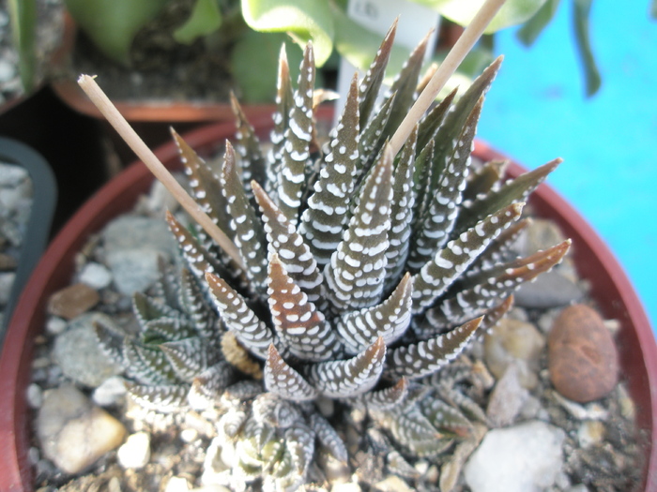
As far as I can tell, the succulent leaf at (x=333, y=186) is 127 mm from the camera.
